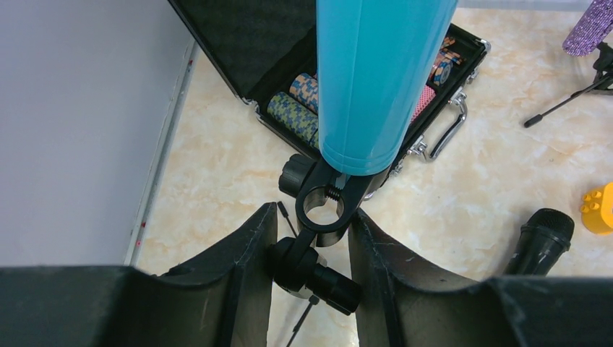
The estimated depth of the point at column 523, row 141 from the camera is 0.436 m.
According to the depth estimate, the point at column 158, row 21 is 0.498 m from the camera.
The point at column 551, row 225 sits 0.355 m from the camera.
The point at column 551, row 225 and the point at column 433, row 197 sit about 0.132 m from each other.
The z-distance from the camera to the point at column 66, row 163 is 0.362 m.
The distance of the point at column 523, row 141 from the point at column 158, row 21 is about 0.584 m.
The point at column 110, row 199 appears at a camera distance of 0.433 m.
